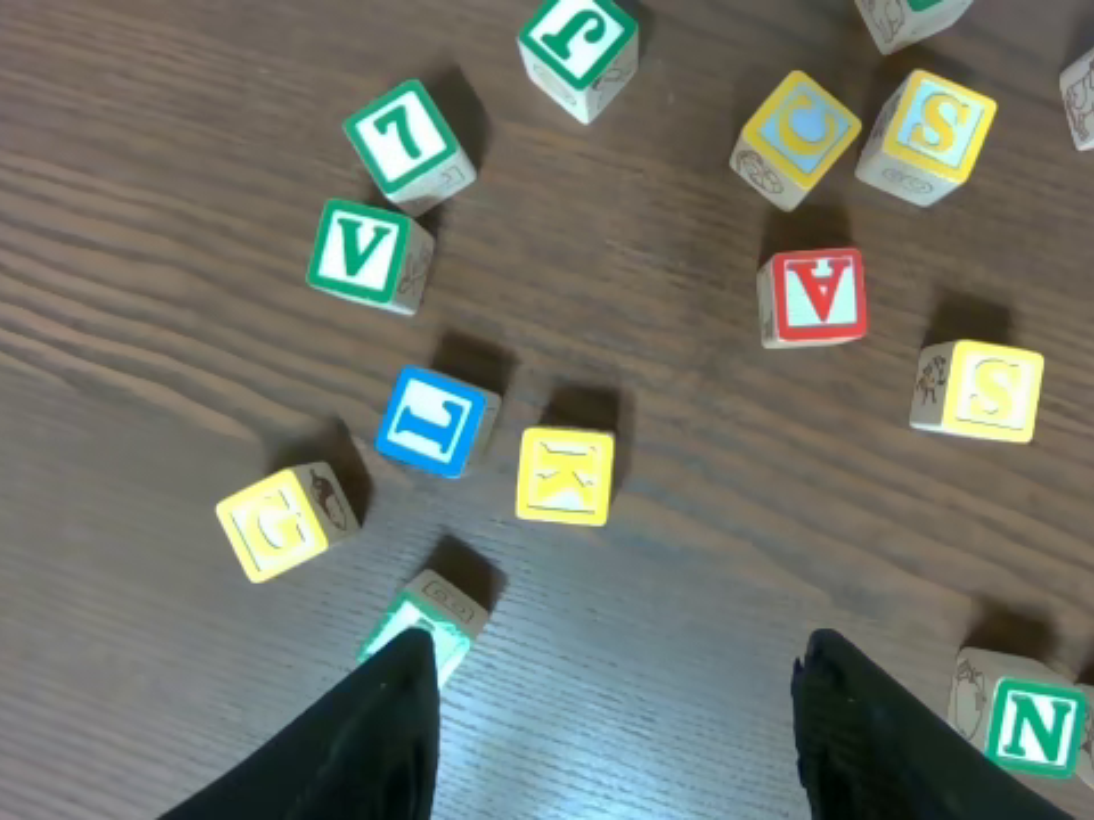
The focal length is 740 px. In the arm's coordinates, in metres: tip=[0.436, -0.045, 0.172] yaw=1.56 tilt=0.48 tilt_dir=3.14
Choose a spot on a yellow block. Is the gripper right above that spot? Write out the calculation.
Yellow block: pixel (564, 490)
Where the gripper would land: (609, 523)
Gap right in the picture: about -0.015 m
Gap up in the picture: about 0.011 m
Picture right, in the arm's axes = (cos(yaw), sin(yaw)) = (cos(1.56), sin(1.56)) = (0.011, 1.000)
Picture up, in the arm's axes = (-sin(yaw), cos(yaw)) = (-1.000, 0.011)
Move = gap right * picture right + gap up * picture up = -0.015 * (0.011, 1.000) + 0.011 * (-1.000, 0.011) = (-0.011, -0.015) m
Goal = tip + move = (0.436, -0.045) + (-0.011, -0.015) = (0.425, -0.060) m
Distance to move = sqrt((-0.011)^2 + (-0.015)^2) = 0.019 m
Lined up (within 0.02 m)? 0.019 < 0.02, so yes
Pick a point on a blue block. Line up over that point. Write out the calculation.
Blue block: pixel (436, 406)
Where the gripper would land: (609, 523)
Gap right in the picture: about -0.057 m
Gap up in the picture: about 0.038 m
Picture right, in the arm's axes = (cos(yaw), sin(yaw)) = (cos(1.56), sin(1.56)) = (0.011, 1.000)
Picture up, in the arm's axes = (-sin(yaw), cos(yaw)) = (-1.000, 0.011)
Move = gap right * picture right + gap up * picture up = -0.057 * (0.011, 1.000) + 0.038 * (-1.000, 0.011) = (-0.039, -0.057) m
Goal = tip + move = (0.436, -0.045) + (-0.039, -0.057) = (0.397, -0.102) m
Distance to move = sqrt((-0.039)^2 + (-0.057)^2) = 0.069 m
Already lined up (within 0.02 m)? 0.069 >= 0.02, so no
